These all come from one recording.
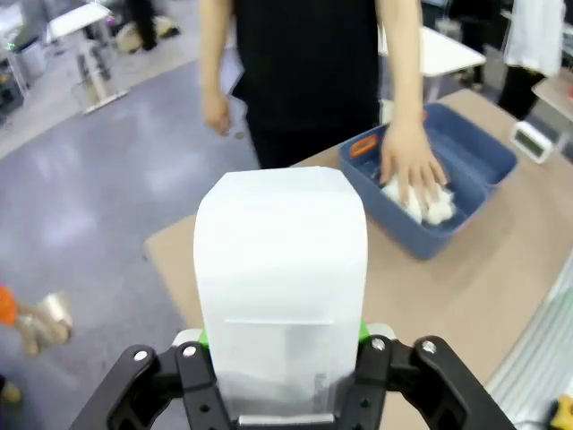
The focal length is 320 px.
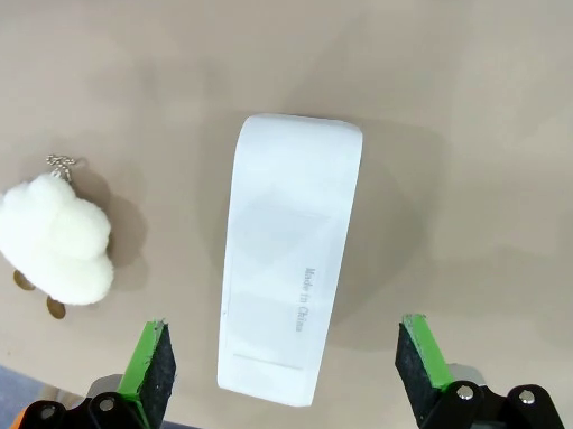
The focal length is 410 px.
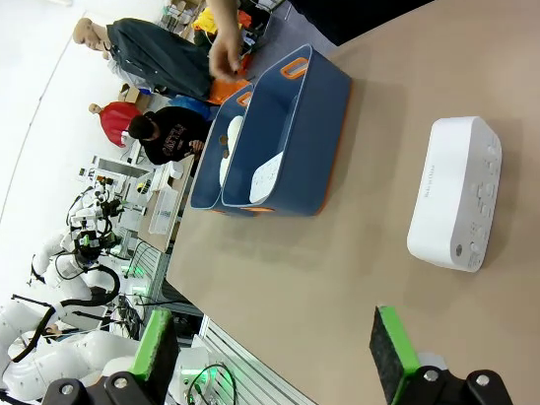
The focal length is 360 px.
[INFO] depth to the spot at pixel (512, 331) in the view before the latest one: 9.0 inches.
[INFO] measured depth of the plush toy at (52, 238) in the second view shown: 8.4 inches.
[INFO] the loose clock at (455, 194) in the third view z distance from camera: 10.6 inches.
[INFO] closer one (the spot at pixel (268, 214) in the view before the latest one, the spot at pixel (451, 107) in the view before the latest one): The spot at pixel (268, 214) in the view before the latest one.
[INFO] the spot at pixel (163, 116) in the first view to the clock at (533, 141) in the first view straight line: 97.6 inches.
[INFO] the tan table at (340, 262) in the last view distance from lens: 18.6 inches.
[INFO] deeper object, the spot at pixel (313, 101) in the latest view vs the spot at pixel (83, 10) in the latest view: The spot at pixel (83, 10) in the latest view.
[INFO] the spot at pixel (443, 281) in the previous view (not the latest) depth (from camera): 8.9 inches.
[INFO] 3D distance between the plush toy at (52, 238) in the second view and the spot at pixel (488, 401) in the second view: 9.1 inches.
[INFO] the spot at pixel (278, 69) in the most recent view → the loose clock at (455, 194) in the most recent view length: 18.6 inches.
